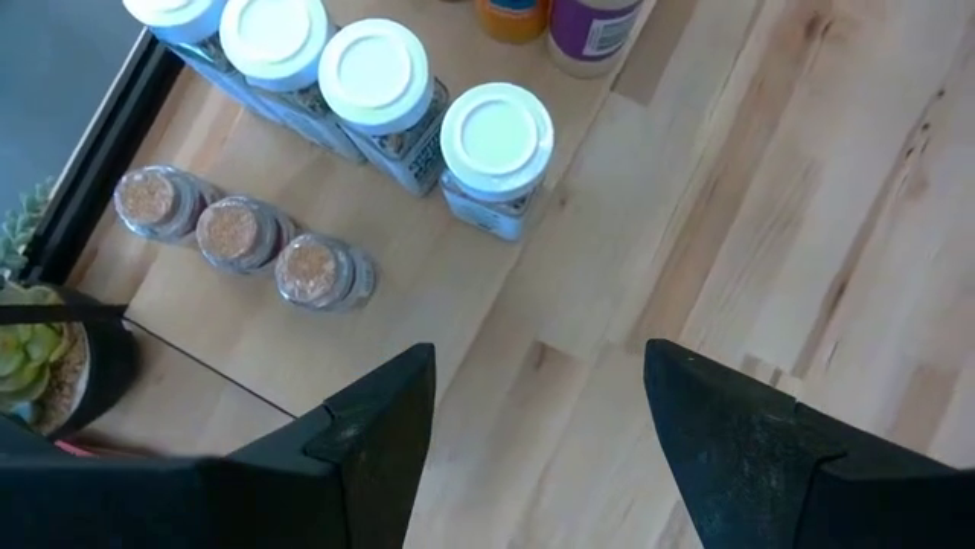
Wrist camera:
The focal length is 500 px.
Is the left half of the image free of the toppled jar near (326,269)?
No.
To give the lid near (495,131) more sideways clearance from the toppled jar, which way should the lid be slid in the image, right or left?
Right.
